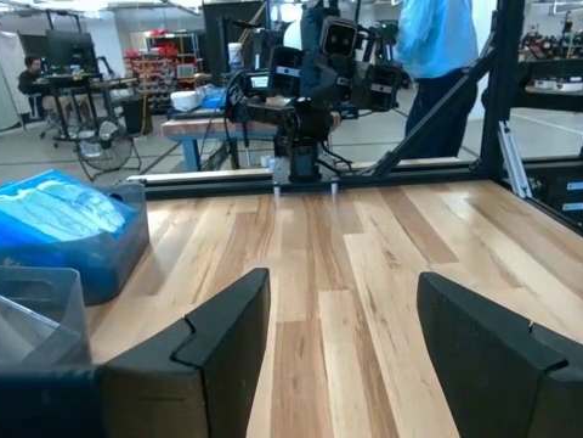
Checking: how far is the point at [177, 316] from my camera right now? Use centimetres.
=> Roughly 40.1 cm from the viewpoint.
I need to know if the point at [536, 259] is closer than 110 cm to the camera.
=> yes
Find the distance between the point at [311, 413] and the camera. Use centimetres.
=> Around 27.6 cm.
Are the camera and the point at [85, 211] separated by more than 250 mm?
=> yes
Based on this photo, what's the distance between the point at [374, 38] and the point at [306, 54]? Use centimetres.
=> Roughly 12.5 cm.
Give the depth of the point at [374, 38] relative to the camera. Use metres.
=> 0.597 m from the camera.
